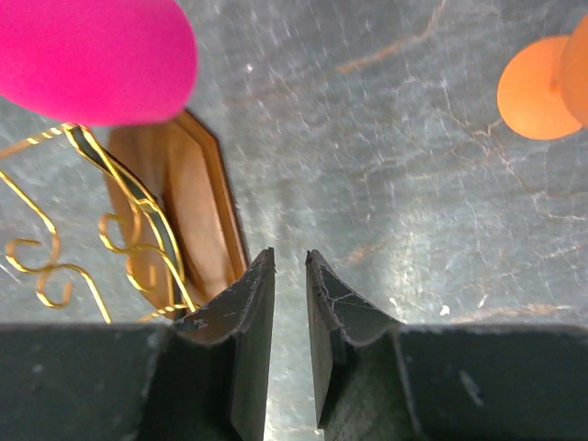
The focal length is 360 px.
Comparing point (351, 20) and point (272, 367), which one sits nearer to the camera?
point (351, 20)

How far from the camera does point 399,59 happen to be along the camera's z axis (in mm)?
294

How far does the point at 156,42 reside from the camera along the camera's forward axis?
0.573 ft

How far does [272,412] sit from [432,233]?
273 millimetres

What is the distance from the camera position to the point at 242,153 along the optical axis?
34.7cm

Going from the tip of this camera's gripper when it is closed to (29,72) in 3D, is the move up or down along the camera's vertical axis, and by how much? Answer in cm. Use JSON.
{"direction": "up", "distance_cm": 7.6}

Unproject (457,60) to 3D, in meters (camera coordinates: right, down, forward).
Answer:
(0.131, -0.129, 0.284)

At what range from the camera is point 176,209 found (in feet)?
1.193

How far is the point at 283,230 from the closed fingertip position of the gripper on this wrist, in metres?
0.206

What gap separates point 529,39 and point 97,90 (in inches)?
11.80

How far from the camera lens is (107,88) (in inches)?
6.58

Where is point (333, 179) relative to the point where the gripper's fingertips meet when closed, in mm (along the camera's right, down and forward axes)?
(39, -56, 182)

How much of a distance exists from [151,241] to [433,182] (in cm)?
28.4

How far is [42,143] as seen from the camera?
0.403 m

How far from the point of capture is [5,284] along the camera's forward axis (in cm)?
47.2

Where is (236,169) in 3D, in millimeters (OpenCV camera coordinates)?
(-56, -51, 352)

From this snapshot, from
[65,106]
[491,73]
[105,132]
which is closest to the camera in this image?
[65,106]

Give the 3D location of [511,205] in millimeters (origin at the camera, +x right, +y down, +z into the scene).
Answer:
(183, -14, 299)

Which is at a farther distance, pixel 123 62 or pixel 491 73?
pixel 491 73

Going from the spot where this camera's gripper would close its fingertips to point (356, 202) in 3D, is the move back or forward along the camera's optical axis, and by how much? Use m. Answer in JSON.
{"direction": "forward", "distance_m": 0.181}

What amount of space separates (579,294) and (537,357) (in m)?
0.351

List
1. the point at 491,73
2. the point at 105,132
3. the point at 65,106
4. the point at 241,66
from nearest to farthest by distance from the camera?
1. the point at 65,106
2. the point at 491,73
3. the point at 241,66
4. the point at 105,132

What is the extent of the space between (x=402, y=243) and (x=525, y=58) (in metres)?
0.175

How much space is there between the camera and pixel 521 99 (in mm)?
278

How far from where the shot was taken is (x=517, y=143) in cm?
28.7

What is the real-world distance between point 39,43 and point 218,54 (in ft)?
0.701

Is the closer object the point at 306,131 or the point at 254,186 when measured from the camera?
the point at 306,131
